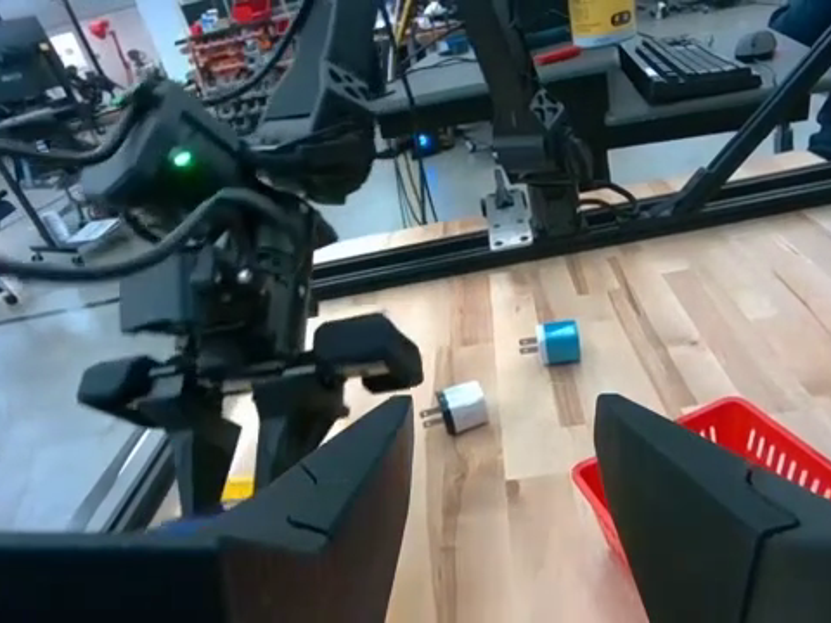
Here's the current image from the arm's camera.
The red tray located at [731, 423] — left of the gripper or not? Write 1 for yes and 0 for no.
0
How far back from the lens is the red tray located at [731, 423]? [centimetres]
The camera is 31.9 cm from the red tray located at [731, 423].
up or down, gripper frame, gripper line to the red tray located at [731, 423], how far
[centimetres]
11.1 cm down in the wrist view.
